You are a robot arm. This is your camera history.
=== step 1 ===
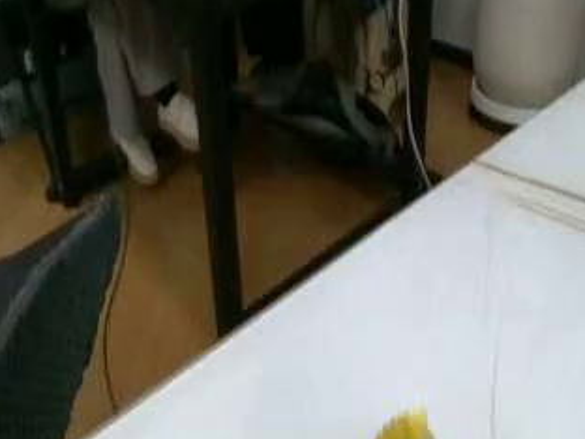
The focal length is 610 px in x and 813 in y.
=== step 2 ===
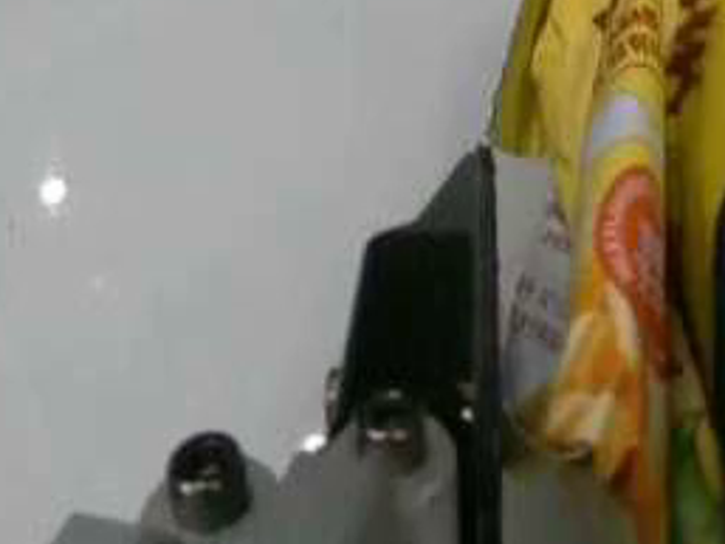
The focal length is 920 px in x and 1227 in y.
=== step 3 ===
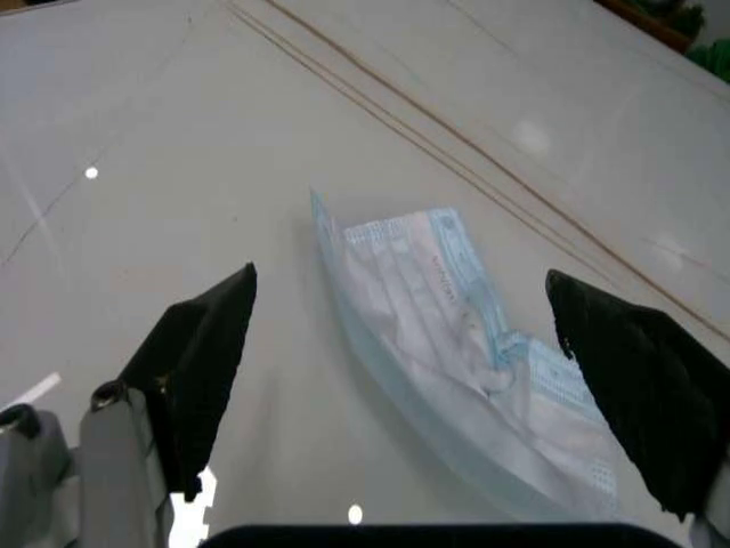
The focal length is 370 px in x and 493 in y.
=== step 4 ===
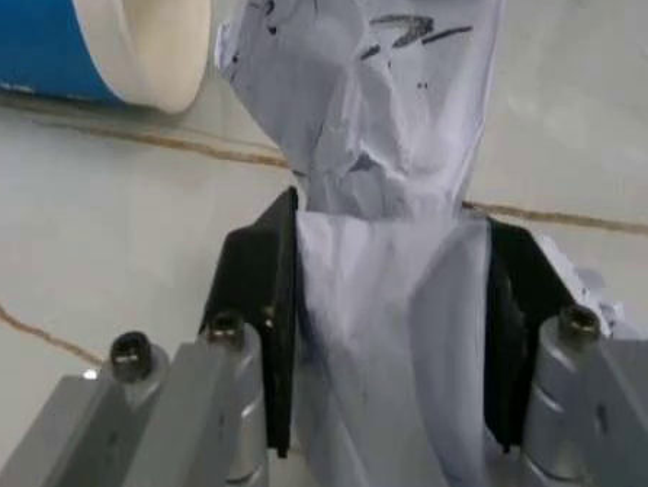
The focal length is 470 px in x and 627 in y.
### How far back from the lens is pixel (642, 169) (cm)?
20 centimeters

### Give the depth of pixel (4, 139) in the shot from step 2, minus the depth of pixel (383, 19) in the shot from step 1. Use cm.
-210 centimeters

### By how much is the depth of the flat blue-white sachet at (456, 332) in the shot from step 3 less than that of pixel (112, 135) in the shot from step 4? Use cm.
4 centimeters

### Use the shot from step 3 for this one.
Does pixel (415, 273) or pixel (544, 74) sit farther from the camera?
pixel (544, 74)

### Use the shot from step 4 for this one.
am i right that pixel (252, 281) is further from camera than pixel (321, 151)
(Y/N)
N

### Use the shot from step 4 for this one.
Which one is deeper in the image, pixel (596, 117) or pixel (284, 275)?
pixel (596, 117)

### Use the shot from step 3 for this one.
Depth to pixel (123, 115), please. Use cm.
20 centimeters

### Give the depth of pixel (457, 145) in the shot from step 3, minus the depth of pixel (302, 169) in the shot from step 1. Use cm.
-204 centimeters

